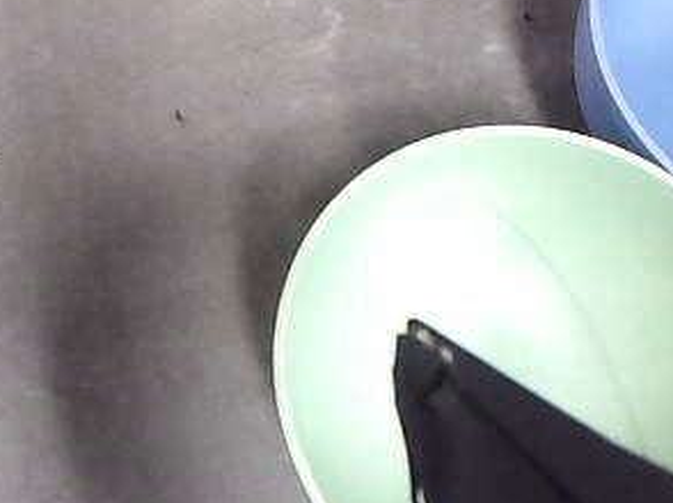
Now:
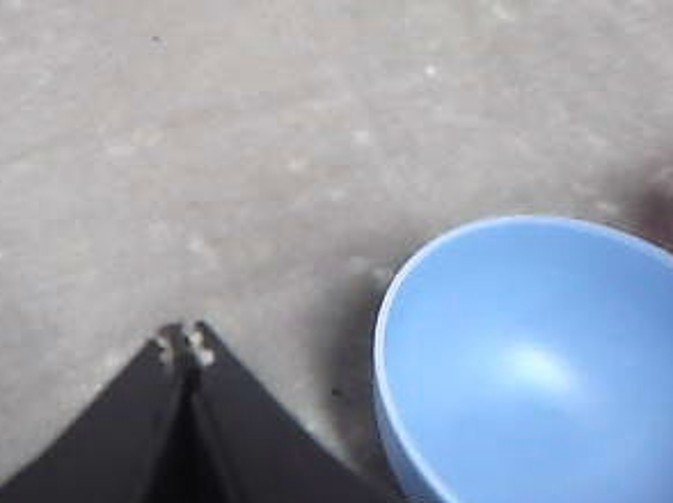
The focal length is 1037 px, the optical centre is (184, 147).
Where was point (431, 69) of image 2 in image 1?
out of view
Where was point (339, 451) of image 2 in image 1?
[518, 75]
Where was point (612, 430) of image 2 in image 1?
out of view
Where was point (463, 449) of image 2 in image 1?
[656, 90]
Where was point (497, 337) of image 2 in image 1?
out of view
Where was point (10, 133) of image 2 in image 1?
out of view
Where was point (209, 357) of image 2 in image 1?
on the gripper
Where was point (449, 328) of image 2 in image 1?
out of view
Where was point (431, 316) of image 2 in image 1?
out of view
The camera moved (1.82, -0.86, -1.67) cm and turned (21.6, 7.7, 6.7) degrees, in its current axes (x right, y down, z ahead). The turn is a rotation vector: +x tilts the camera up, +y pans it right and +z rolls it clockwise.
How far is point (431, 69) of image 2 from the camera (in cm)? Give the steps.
Match in image 1: out of view, so can't triangulate
Depth by eye ≈ 59.4 cm
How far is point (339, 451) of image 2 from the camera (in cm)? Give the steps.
Match in image 1: (518, 75)
Lens distortion: small
With the camera's turn undone = (518, 75) rotated by (-21.6, -7.7, -6.7) degrees = (391, 440)
Parallax in x = 391 - 339 = 52 px
Pixels from centre = 391 - 184 = 207 px
Depth = (focal length × move right - pixels from centre × move ahead) / parallax = (1037 × 1.82 - 207 × (-1.67)) / 52 = (1887.34 - (-345.69)) / 52 = 2233.03 / 52 = 42.9 cm
